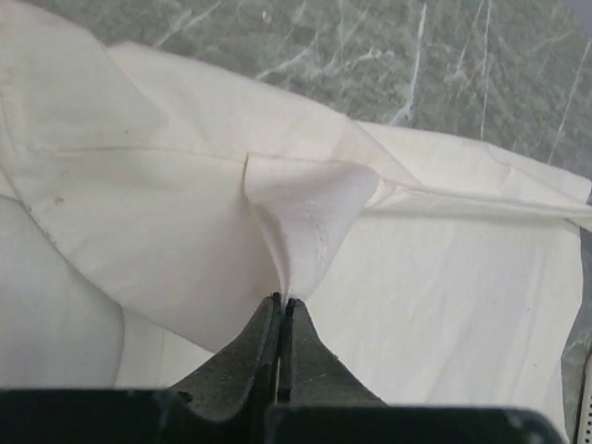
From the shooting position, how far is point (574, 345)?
610 millimetres

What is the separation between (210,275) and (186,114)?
0.09 meters

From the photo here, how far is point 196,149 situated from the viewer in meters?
0.27

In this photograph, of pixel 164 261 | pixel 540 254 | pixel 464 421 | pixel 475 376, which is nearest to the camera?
pixel 464 421

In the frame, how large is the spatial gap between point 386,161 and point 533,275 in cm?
29.3

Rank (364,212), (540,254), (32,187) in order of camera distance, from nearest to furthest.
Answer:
(32,187) < (364,212) < (540,254)

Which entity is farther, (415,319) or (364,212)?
(415,319)

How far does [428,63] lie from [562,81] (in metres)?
0.27

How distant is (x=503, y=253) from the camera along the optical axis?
494 millimetres

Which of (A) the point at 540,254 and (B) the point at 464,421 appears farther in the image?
(A) the point at 540,254

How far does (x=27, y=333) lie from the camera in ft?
0.75

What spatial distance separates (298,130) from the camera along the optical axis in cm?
30.5

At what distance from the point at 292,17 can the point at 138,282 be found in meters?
0.20

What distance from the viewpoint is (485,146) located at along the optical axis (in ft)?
1.55

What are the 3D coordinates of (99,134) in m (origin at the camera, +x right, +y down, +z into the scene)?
(-0.093, -0.041, 0.235)

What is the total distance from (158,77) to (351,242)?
0.18 m

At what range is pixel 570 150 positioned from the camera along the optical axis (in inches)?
23.70

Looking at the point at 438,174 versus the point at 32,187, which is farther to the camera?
the point at 438,174

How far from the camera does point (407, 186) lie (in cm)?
37.2

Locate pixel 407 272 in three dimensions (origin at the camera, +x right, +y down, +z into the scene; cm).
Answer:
(9.3, 4.2, 40.0)

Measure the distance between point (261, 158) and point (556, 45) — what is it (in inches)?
18.45

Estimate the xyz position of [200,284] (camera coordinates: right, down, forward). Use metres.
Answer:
(-0.051, 0.034, 0.260)

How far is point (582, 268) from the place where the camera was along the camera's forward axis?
62.6 cm
